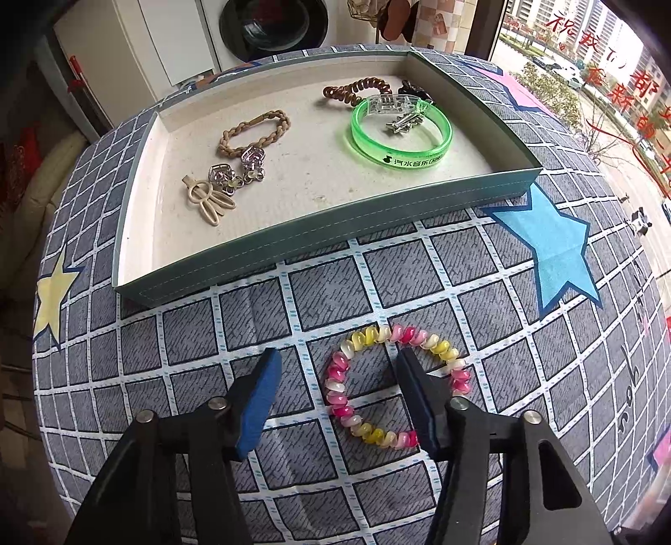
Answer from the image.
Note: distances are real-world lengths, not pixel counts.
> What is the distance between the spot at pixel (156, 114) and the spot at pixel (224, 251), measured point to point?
approximately 214 mm
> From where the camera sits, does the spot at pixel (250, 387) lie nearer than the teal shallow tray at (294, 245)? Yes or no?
yes
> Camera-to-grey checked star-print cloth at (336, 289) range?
approximately 137 mm
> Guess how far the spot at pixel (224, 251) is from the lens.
approximately 111 mm
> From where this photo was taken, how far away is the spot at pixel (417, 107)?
approximately 166 mm
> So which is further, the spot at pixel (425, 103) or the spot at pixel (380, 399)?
the spot at pixel (425, 103)
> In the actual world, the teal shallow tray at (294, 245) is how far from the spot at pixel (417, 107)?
approximately 157 mm
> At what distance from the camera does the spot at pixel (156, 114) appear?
approximately 169 mm
